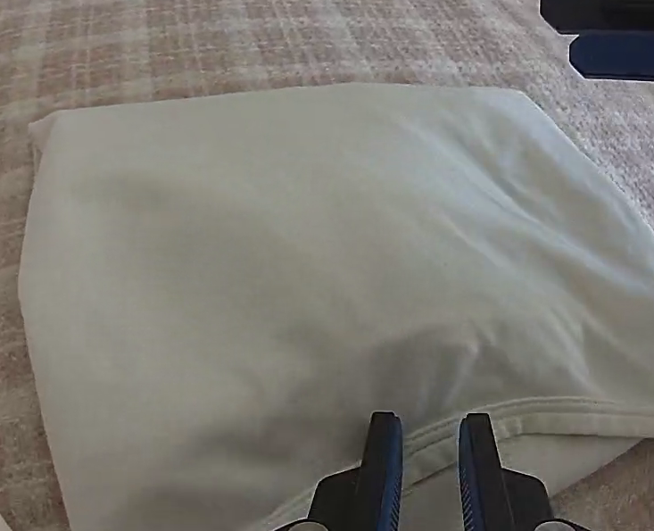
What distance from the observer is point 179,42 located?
226mm

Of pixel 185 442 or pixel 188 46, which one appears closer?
pixel 185 442

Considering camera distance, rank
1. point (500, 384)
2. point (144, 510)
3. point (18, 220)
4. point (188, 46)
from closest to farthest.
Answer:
point (144, 510)
point (500, 384)
point (18, 220)
point (188, 46)

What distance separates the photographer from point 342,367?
12.8cm

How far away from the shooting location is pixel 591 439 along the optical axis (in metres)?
0.139

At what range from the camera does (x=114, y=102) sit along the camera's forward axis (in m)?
0.199

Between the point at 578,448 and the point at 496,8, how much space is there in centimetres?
27.5

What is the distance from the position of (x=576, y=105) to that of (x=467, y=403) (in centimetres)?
20.4

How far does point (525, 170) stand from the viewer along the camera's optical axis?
0.185m

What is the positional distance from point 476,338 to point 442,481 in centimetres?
3.8

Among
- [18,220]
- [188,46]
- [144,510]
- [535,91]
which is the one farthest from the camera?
[535,91]

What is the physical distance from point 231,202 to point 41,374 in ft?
0.217

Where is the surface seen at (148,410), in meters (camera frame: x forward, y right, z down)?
(0.115, -0.040, 0.031)

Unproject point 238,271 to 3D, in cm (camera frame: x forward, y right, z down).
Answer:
(13.5, -2.2, 0.1)

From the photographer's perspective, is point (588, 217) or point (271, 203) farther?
point (588, 217)

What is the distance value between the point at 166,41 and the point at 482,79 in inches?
5.94

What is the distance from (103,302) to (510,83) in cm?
22.0

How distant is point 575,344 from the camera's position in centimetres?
14.4

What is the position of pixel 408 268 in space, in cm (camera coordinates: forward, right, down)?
(14.4, 2.1, 0.1)

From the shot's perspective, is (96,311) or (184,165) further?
(184,165)

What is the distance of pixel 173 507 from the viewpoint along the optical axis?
110 mm

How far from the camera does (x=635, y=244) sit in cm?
17.0

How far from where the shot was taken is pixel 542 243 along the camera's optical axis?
161 mm
